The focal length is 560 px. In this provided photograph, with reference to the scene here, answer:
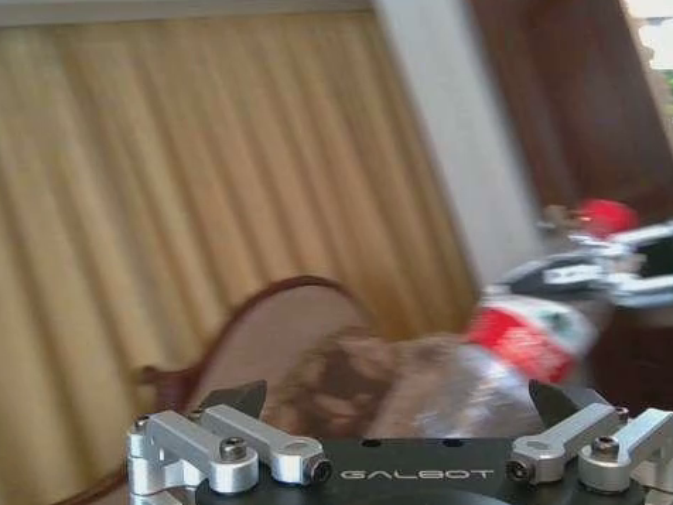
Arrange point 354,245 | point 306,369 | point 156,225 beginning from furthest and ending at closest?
point 354,245
point 156,225
point 306,369

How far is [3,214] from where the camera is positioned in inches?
82.43

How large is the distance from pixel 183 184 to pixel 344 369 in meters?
1.198

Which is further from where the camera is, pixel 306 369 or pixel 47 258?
pixel 47 258

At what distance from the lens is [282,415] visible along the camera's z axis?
1.604m

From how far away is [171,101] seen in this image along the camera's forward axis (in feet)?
8.221

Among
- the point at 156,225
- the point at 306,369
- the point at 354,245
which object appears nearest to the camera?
the point at 306,369

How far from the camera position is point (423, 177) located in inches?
122.19

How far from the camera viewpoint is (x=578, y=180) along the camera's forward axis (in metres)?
2.218

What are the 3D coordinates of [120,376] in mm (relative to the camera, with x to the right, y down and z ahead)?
(-814, 472, 2150)

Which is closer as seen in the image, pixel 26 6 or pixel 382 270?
pixel 26 6

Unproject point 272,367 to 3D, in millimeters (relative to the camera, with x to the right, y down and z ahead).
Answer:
(-205, 370, 1810)

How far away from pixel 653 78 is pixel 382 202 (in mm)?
1387

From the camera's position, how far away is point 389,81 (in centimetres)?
311.9

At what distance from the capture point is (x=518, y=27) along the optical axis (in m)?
2.222

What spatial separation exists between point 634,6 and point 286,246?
191.6cm

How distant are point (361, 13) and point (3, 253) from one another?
2.162 m

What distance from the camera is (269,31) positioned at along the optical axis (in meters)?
2.817

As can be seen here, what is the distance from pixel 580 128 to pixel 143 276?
1881mm

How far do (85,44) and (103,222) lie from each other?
0.770 m

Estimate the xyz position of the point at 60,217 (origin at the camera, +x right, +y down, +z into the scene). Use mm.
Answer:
(-1042, -133, 2168)

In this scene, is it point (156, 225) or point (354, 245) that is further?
point (354, 245)

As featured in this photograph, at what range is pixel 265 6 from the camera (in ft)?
8.920
